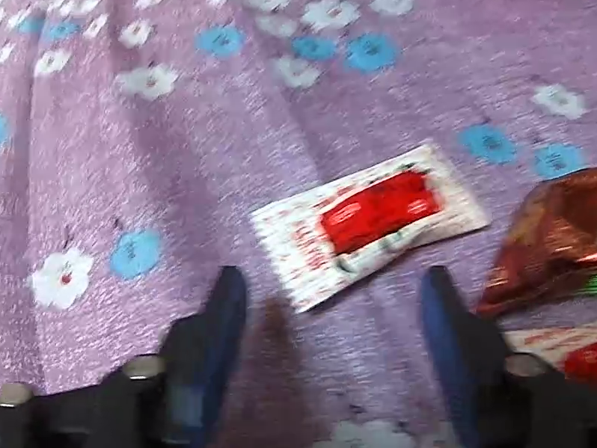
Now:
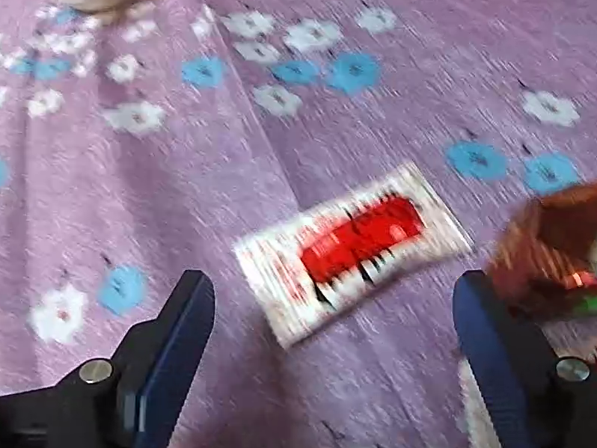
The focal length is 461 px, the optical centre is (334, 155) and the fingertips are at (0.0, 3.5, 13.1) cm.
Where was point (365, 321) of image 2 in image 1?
[384, 291]
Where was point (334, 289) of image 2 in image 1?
[353, 258]
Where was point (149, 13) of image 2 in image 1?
out of view
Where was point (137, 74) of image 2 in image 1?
[150, 40]
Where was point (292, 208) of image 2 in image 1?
[312, 178]
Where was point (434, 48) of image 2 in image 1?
[449, 36]
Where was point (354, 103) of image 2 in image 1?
[371, 82]
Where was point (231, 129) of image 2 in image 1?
[249, 97]
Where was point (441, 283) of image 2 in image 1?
[458, 257]
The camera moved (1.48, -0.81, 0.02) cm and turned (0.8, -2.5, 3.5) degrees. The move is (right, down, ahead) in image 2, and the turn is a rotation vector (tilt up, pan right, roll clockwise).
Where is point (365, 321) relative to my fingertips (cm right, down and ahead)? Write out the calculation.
Same point in image 1: (384, 291)
Lens distortion: small
Without the rotation = (384, 291) rotated by (-0.8, 2.5, -3.5) degrees = (413, 295)
Disparity in x = 413 - 365 = 48 px
Pixels from centre = 413 - 334 = 79 px
Depth = (focal length * move right - pixels from centre * move ahead) / disparity = (461 * 1.48 - 79 * 0.02) / 48 = (682.28 - 1.58) / 48 = 680.7 / 48 = 14.2 cm
Right of the camera: about 1.0 cm
Down from the camera: about 5.4 cm
From the fingertips = (right, down, depth) - fingertips = (1.0, 5.4, 14.2) - (0.0, 3.5, 13.1) = (1.0, 1.9, 1.1) cm
Would closing now pinch that exact spot? no
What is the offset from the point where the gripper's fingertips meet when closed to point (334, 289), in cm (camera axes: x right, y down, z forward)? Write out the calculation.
Same point in image 1: (353, 258)
Lens distortion: small
Without the rotation = (353, 258) rotated by (-0.8, 2.5, -3.5) degrees = (380, 263)
Disparity in x = 380 - 334 = 46 px
Pixels from centre = 380 - 334 = 46 px
Depth = (focal length * move right - pixels from centre * move ahead) / disparity = (461 * 1.48 - 46 * 0.02) / 46 = (682.28 - 0.92) / 46 = 681.36 / 46 = 14.8 cm
Right of the camera = (x - centre x) * depth / focal length = (334 - 334) * 14.8 / 461 = 0.0 cm
Down from the camera = (y - centre y) * depth / focal length = (289 - 155) * 14.8 / 461 = 4.3 cm
From the fingertips = (right, down, depth) - fingertips = (0.0, 4.3, 14.8) - (0.0, 3.5, 13.1) = (0.0, 0.8, 1.7) cm
Would closing now pinch that exact spot? maybe
